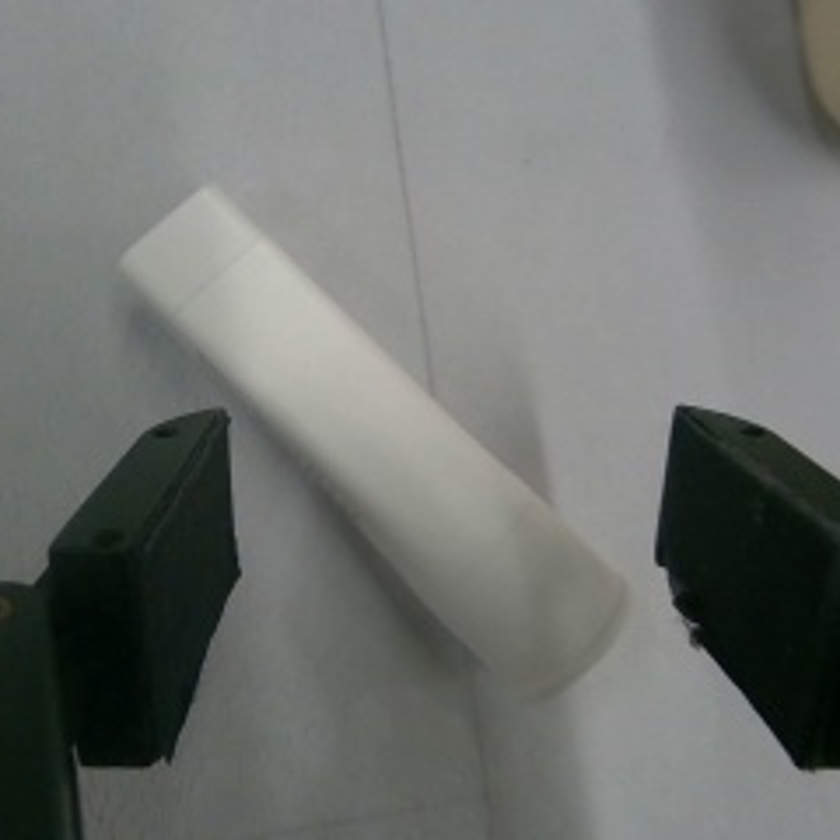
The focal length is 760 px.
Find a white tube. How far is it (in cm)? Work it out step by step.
Position in the image: (519, 586)
Edge pixels: (159, 227), (592, 660)
Span in the image = √((592 - 159)² + (660 - 227)²) = 612 px
Physical span ≈ 8.6 cm
Depth = focal length × physical span / span in the image = 760 × 8.6 / 612 = 10.7 cm
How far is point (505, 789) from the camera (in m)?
0.125
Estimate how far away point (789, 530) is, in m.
0.073
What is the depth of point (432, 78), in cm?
13.9
